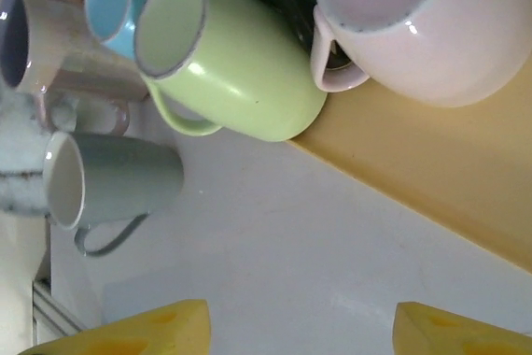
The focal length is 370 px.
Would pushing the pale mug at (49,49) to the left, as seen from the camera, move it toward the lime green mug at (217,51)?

No.

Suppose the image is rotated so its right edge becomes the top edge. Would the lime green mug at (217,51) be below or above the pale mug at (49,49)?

Above.

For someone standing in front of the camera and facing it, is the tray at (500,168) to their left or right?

Left.

